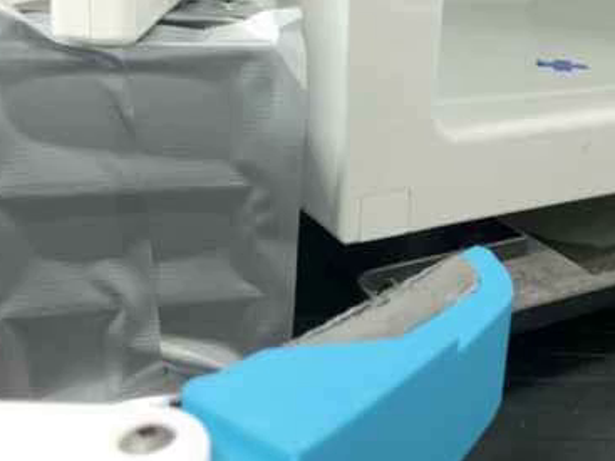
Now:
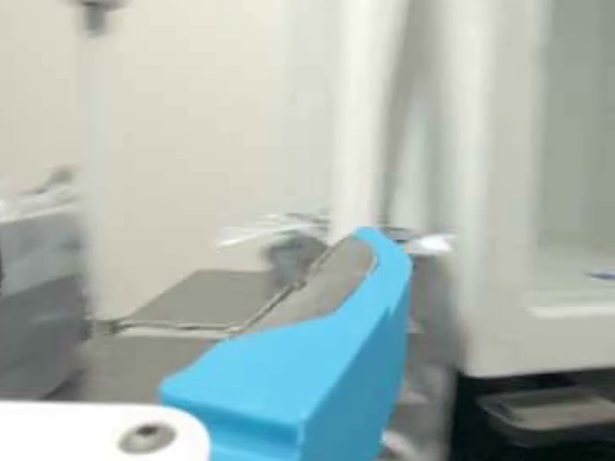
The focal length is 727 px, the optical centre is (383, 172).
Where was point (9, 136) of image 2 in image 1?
out of view
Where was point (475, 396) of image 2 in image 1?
[357, 274]
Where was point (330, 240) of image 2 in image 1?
[50, 29]
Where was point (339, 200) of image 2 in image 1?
out of view
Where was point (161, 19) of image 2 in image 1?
out of view
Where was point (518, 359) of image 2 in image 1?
[422, 209]
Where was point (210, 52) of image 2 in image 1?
out of view
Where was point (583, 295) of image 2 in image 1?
[526, 100]
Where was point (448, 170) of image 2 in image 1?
out of view
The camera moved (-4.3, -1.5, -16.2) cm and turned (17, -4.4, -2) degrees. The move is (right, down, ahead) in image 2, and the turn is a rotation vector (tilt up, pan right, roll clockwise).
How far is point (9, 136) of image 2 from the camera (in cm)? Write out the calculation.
In image 1: out of view, so can't triangulate
Estimated depth ≈ 125.5 cm
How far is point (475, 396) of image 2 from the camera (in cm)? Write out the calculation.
In image 1: (357, 274)
Lens distortion: small
Without the rotation = (357, 274) rotated by (-17, 4.4, 2) degrees = (406, 511)
Parallax in y = 511 − 396 = 115 px
Pixels from centre = 511 − 172 = 339 px
Depth = (focal length × move down − pixels from centre × move ahead) ÷ parallax = (727 × (-1.5) − 339 × (-16.2)) ÷ 115 = (-1090.5 − (-5491.8)) ÷ 115 = 4401.3 ÷ 115 = 38.3 cm
